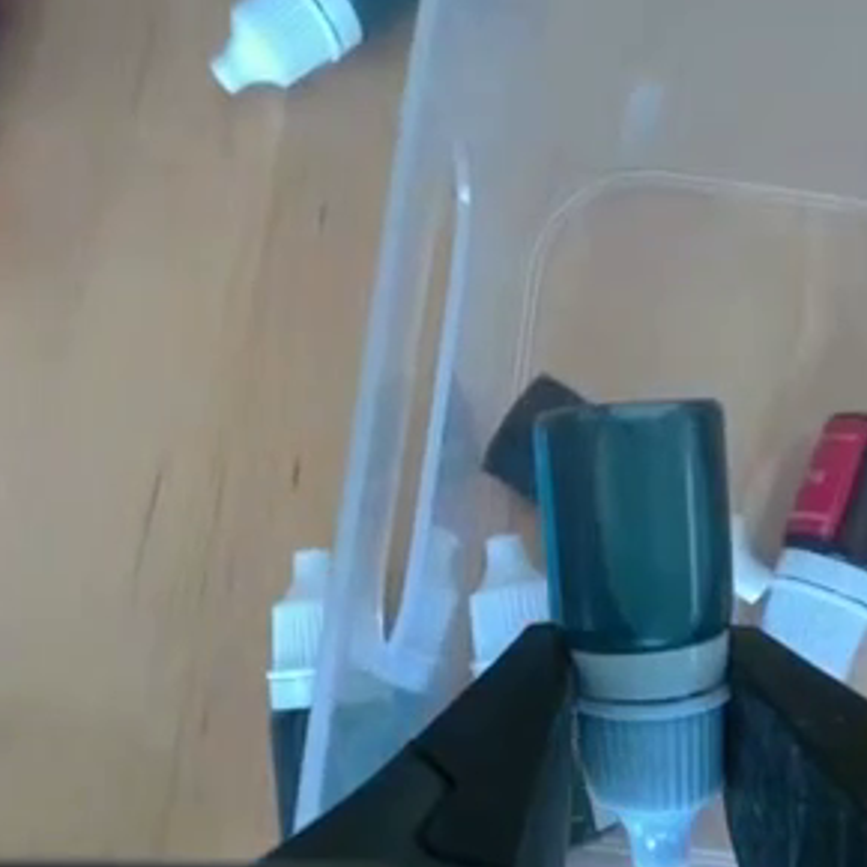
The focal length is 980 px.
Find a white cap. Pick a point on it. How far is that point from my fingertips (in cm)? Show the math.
Where the fingertips would meet: at (640, 701), depth: about 10.9 cm
White cap: at (270, 46), depth: about 16.4 cm
Ahead = object depth - fingertip depth = 16.4 - 10.9 = 5.5 cm
Right of the fingertips: about -5.7 cm
Down from the fingertips: about -10.1 cm
Total distance = sqrt(ahead^2 + right^2 + down^2) = sqrt(5.5^2 + (-5.7)^2 + (-10.1)^2) = 12.8 cm
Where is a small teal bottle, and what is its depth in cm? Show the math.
Position in the image: (629, 458)
Opposite edges: (568, 644), (723, 633)
Size in the image = sqrt((723 - 568)^2 + (644 - 633)^2) = 155 px
True size: about 1.5 cm
Depth = focal length * true size / size in the image = 980 * 1.5 / 155 = 9.5 cm
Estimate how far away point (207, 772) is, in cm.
16.2
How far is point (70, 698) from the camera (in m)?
0.163
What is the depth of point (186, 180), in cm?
17.4
